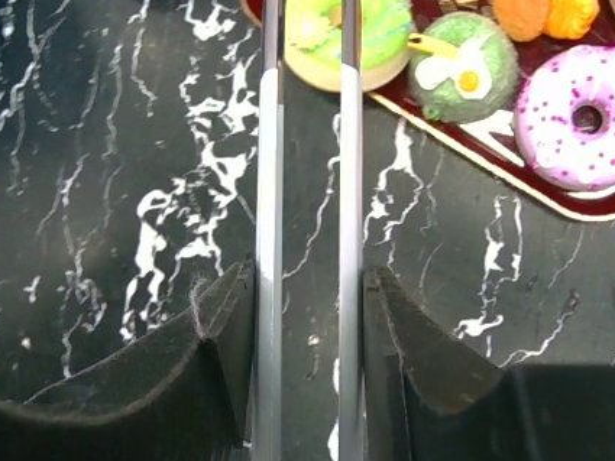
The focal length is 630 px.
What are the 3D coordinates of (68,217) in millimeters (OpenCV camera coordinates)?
(-146, -8, 394)

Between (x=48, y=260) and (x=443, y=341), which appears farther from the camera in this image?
(x=48, y=260)

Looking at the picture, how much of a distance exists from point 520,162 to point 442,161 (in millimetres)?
41

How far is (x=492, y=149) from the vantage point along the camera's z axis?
0.318 m

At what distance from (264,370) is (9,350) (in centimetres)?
33.5

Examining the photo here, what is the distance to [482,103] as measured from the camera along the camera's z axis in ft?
0.977

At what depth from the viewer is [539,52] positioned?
31.2cm

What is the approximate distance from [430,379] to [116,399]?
0.037m

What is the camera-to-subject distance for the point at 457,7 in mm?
322

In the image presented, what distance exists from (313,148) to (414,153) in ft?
0.186

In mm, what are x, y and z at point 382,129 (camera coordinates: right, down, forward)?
(41, -55, 339)

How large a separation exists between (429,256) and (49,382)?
249 mm

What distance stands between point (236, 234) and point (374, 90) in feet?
0.373

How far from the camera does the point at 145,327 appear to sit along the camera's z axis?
384mm

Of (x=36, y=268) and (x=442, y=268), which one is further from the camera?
(x=36, y=268)

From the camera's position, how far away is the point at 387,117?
13.31 inches

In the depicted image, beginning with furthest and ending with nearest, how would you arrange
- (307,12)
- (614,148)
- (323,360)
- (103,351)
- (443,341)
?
(103,351)
(323,360)
(307,12)
(614,148)
(443,341)

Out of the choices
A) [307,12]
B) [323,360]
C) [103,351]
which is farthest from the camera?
[103,351]

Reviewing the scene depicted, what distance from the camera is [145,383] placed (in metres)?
0.080

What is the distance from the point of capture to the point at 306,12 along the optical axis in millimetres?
296

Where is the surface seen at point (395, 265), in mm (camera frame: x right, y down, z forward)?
(49, 19, 342)

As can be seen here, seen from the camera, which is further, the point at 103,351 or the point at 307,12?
the point at 103,351

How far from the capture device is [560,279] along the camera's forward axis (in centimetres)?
31.9
